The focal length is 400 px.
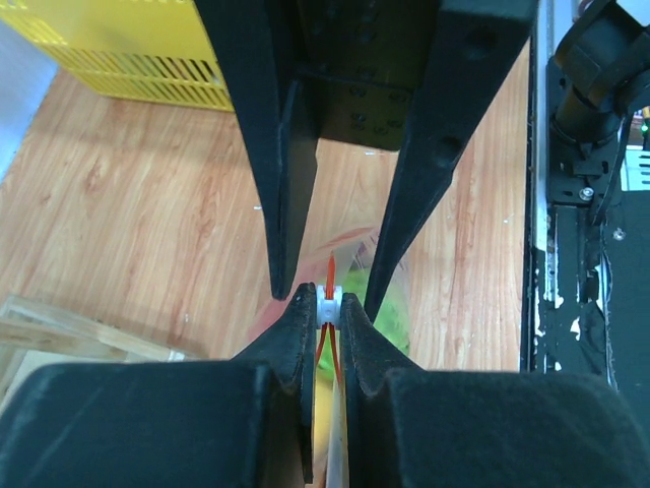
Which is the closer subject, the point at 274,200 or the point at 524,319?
the point at 274,200

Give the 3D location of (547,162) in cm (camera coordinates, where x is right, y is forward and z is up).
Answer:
(24.0, 43.6, 9.5)

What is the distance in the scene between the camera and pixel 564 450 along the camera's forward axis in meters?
0.030

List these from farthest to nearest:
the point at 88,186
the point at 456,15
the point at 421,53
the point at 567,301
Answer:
the point at 88,186, the point at 567,301, the point at 421,53, the point at 456,15

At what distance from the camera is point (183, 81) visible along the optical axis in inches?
19.04

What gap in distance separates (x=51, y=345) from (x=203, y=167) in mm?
270

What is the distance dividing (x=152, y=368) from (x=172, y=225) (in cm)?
49.7

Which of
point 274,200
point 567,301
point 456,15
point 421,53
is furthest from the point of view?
point 567,301

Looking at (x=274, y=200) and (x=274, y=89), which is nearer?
(x=274, y=89)

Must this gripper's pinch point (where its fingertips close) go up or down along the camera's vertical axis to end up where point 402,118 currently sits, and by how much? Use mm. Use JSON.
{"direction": "up", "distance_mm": 68}

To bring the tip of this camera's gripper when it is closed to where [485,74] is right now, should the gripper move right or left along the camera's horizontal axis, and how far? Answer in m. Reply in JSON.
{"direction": "right", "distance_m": 0.040}

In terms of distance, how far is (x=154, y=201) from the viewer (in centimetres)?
51.1

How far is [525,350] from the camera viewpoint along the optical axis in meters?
0.380

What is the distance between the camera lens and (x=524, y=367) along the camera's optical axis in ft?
1.230

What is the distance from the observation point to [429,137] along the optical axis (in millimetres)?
117

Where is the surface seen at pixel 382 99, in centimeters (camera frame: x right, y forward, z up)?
(1.8, 14.1, 5.3)

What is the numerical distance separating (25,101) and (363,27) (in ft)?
2.337

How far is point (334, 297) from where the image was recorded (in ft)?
0.446

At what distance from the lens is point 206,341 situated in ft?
1.424

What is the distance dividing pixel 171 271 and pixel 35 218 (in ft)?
0.764

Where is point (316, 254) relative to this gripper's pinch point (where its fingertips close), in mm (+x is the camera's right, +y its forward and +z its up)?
(-16, 293, 11)

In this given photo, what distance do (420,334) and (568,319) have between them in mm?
142

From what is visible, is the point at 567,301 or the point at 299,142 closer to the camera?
the point at 299,142

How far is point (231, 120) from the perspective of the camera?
538 mm

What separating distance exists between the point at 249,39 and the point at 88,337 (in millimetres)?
397

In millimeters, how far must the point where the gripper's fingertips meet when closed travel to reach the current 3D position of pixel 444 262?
298

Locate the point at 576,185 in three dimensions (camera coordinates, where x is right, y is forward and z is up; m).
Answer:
(0.262, 0.420, 0.066)
